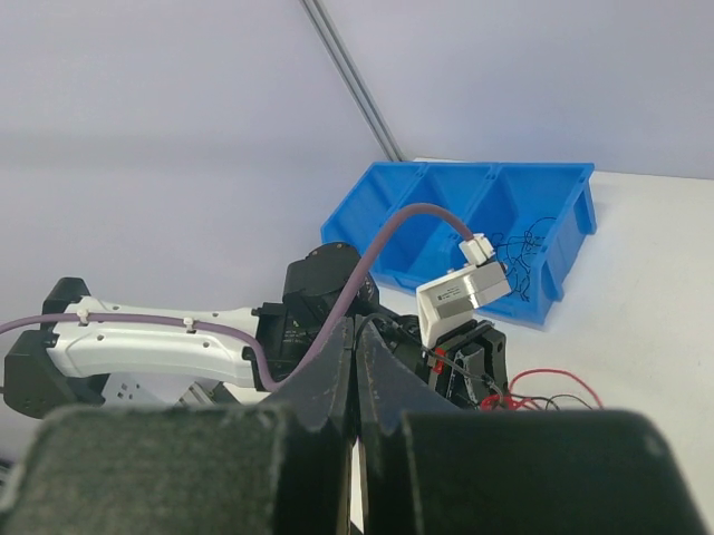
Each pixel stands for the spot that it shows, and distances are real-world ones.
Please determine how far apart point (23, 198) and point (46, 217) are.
4.0 cm
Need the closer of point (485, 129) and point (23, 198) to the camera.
Point (23, 198)
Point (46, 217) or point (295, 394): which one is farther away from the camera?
Point (46, 217)
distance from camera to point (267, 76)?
87.1 cm
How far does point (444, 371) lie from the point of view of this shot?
31.3 cm
